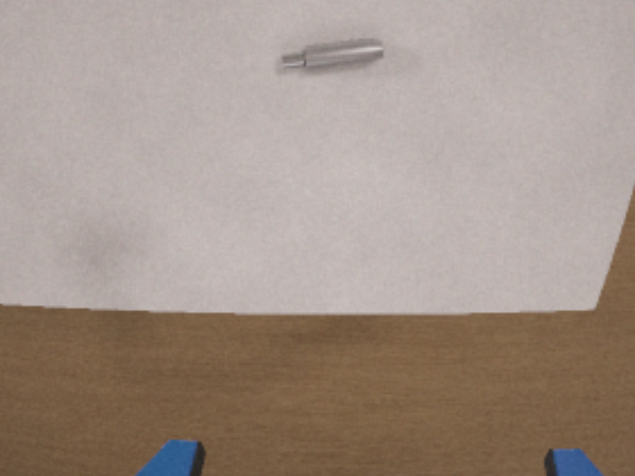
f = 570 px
(1) If the end effector travels 4.4 inches straight along where it's pointed, does it stop short of the plug? Answer yes or no.
Solution: yes
(2) With a tolerance of 2 inches, is the gripper pointed at the plug? Answer yes or no.
Solution: yes
(3) In the left-right direction, how far is the surface at (259, 255) from the fingers? Roughly is fine. Reply in plain English.
Solution: Approximately 3 inches to the left.
